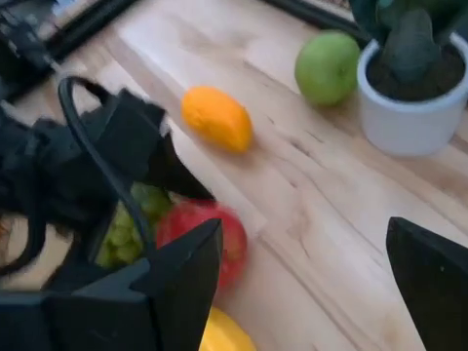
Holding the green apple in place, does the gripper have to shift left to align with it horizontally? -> No.
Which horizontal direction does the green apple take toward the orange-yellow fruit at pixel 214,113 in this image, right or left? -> left
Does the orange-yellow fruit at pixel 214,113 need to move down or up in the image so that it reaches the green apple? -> up
